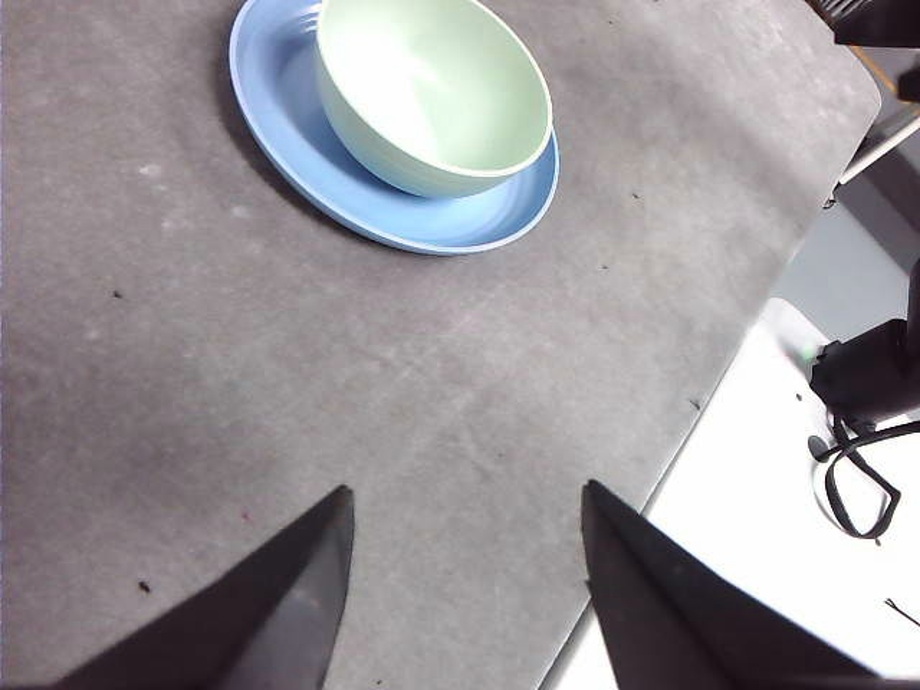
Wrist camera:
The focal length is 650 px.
[request] In the image seen by the wrist camera, must the arm shift upward or downward to aim at the bowl at column 436, row 97?
[reply] up
[request] In the image seen by the wrist camera, must the arm shift upward or downward to aim at the blue plate at column 273, row 42?
[reply] up
[request] depth of the blue plate at column 273, row 42
I need it in cm.
[reply] 36.7 centimeters
[request] Looking at the image, how far left or right of the fingertips is the blue plate at column 273, row 42? I need it in cm.
[reply] 11.1 centimeters left
[request] Determine the axial distance between the fingertips and the bowl at column 436, row 97. I need it in cm.
[reply] 34.5 centimeters
[request] which way to nudge the arm for the bowl at column 436, row 97, left or right
[reply] left
